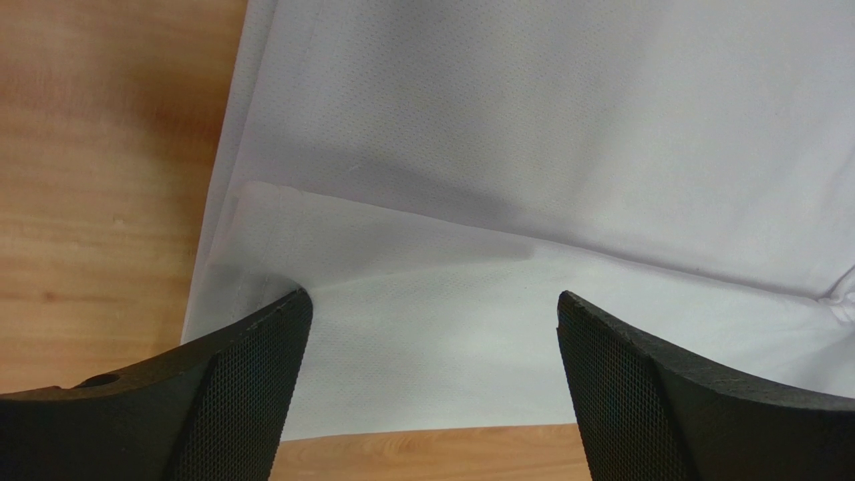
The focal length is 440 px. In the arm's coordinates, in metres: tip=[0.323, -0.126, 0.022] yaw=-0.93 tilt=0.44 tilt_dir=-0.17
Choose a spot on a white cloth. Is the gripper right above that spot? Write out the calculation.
White cloth: at (624, 129)
Spot straight below the gripper: (418, 273)
Error right in the image ≈ 0.077 m
Error up in the image ≈ 0.048 m
Image right, in the arm's axes = (cos(yaw), sin(yaw)) = (cos(-0.93), sin(-0.93)) = (0.598, -0.802)
Image up, in the arm's axes = (-sin(yaw), cos(yaw)) = (0.802, 0.598)
Move = error right × image right + error up × image up = 0.077 × (0.598, -0.802) + 0.048 × (0.802, 0.598) = (0.085, -0.033) m
Goal = tip + move = (0.323, -0.126) + (0.085, -0.033) = (0.408, -0.159) m
Length of the move = √(0.085² + (-0.033)²) = 0.091 m
Lined up (within 0.02 m)? 0.091 ≥ 0.02, so no
